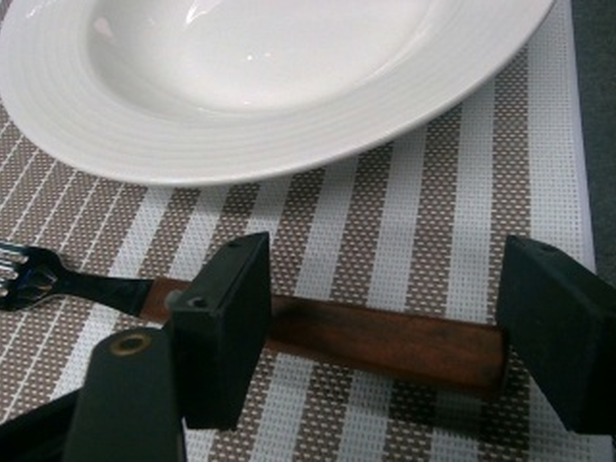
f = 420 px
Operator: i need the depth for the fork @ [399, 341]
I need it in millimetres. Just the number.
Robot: 100
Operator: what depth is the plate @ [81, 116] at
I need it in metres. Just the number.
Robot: 0.144
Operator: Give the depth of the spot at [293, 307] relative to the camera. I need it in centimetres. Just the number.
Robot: 9.5
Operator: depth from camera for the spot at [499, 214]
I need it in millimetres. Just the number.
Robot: 127
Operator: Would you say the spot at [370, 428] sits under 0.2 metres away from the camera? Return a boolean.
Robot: True
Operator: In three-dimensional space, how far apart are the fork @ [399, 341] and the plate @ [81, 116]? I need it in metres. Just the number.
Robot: 0.124
